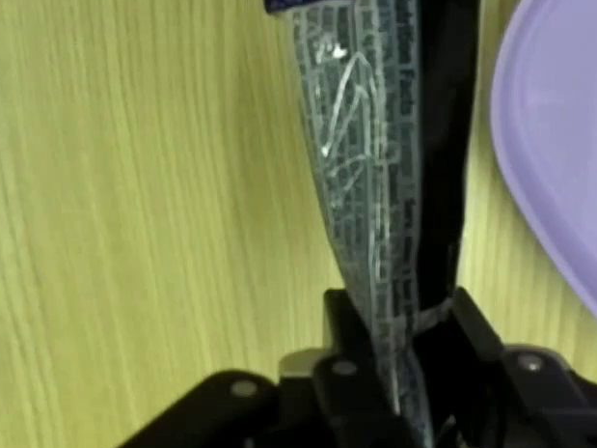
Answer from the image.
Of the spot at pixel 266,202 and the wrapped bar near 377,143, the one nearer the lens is the wrapped bar near 377,143.
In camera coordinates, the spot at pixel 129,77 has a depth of 26.0 cm.
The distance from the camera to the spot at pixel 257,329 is 29.3 cm.
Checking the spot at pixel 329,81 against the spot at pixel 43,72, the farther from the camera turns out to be the spot at pixel 43,72.
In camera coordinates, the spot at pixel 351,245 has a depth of 14.6 cm.
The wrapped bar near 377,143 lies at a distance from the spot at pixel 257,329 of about 17.1 cm.
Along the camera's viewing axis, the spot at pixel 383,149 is 13.7 cm out.
